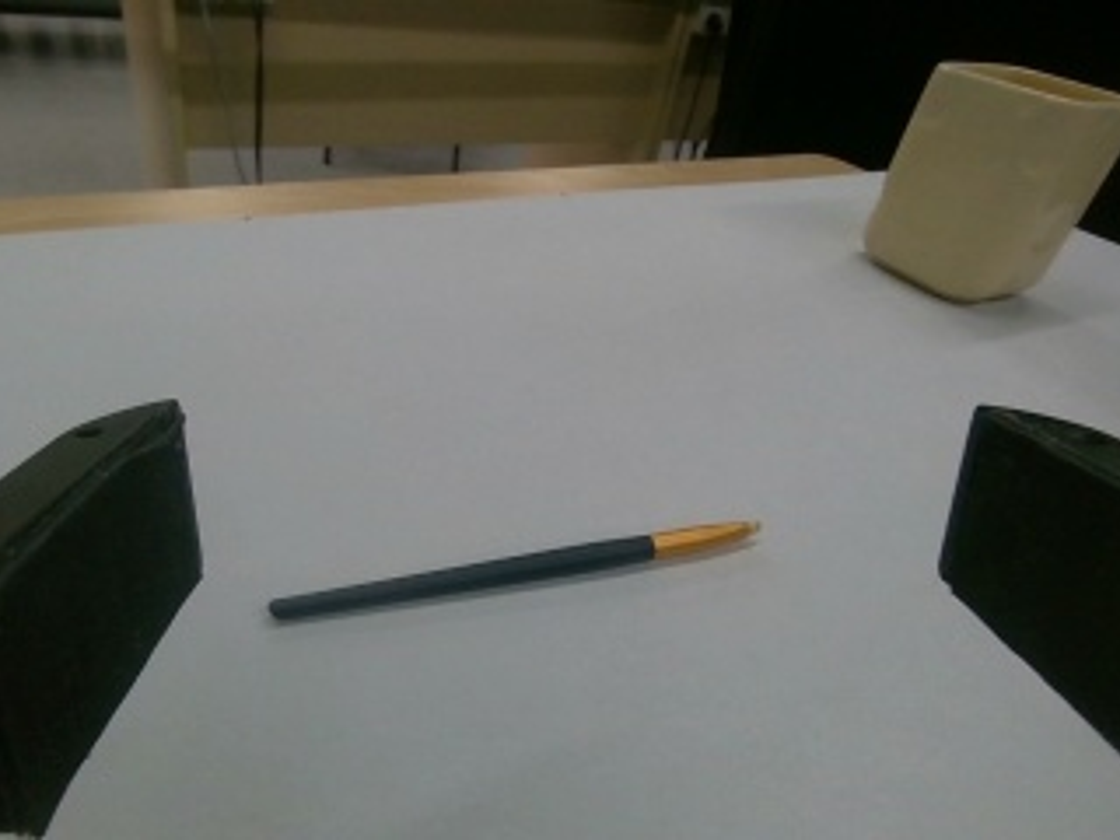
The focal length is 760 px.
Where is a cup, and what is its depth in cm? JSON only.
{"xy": [1002, 176], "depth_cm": 38.4}
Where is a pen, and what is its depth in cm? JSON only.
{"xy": [512, 568], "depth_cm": 21.3}
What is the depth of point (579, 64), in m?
1.737
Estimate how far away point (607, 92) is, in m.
1.810
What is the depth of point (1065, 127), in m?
0.365
